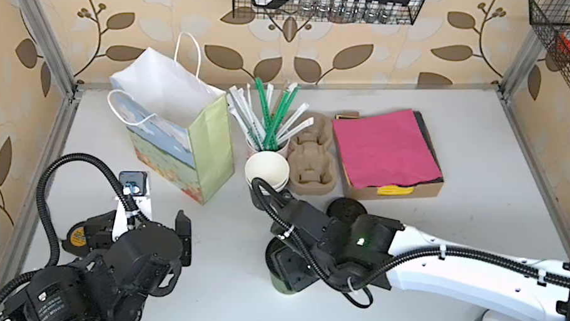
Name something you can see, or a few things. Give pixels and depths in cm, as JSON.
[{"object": "brown pulp cup carrier", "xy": [312, 161], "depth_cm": 101.6}, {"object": "brown cardboard napkin box", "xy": [422, 189], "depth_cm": 99.3}, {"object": "green white paper gift bag", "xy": [181, 125], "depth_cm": 81.7}, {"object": "green wrapped straw", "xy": [270, 125], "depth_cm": 98.2}, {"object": "magenta paper napkin stack", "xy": [390, 148], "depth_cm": 104.8}, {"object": "white wrapped straw", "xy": [239, 101], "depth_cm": 95.4}]
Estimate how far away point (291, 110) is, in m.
0.966
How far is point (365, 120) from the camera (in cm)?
109.6
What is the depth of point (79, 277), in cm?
50.2
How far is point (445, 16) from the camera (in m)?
1.097
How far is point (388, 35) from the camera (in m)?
1.141
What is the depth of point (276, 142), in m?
1.012
